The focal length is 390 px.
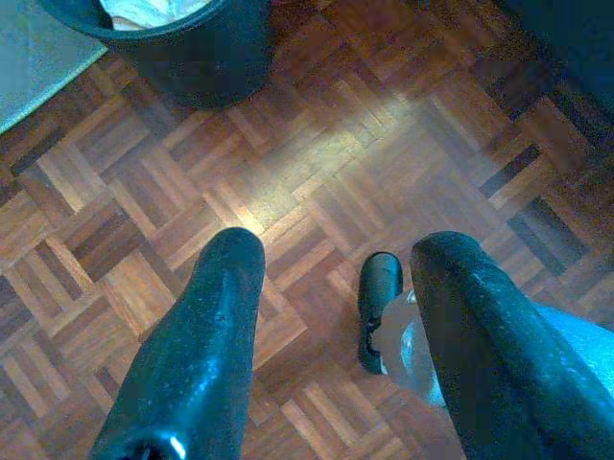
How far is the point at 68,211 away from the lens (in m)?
0.702

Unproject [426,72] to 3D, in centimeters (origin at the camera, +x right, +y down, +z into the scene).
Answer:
(21.4, -27.7, 67.1)

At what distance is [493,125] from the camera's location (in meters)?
0.658

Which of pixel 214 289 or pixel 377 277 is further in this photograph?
pixel 377 277

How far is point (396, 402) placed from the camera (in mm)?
636

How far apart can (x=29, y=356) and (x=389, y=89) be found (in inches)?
31.19

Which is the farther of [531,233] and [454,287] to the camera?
[531,233]

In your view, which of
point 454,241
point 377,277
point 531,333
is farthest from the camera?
point 377,277

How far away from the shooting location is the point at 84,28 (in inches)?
16.44

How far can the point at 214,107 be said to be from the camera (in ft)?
2.217

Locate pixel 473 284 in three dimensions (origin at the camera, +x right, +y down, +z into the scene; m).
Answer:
(0.032, 0.010, 0.072)

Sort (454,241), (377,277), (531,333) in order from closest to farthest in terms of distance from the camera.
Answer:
1. (531,333)
2. (454,241)
3. (377,277)

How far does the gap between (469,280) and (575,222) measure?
0.710 metres

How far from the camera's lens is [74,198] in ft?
2.306

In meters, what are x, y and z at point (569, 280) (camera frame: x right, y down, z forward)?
(0.443, 0.085, 0.636)

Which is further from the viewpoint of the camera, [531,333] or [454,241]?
[454,241]

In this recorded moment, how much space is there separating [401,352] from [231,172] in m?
0.476

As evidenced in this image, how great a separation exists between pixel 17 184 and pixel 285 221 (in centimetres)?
50.2

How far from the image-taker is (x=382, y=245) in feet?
2.151

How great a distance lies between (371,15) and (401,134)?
224mm

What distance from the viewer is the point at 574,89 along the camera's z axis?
0.654 m

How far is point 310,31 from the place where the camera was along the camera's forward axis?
2.264ft

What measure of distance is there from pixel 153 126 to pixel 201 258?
2.281 ft
